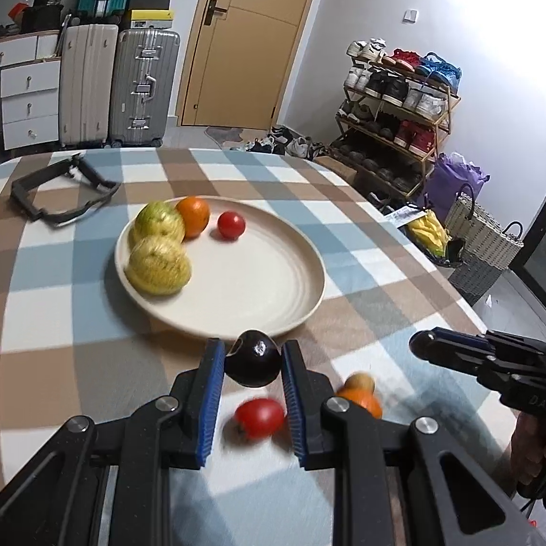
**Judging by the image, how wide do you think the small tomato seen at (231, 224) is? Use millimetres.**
32

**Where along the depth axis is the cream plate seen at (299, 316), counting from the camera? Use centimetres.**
24.7

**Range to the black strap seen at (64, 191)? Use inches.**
13.0

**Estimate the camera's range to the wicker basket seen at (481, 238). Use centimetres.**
83.1

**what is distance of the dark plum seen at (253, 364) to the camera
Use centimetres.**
12.2

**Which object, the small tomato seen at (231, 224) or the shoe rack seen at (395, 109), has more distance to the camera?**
shoe rack

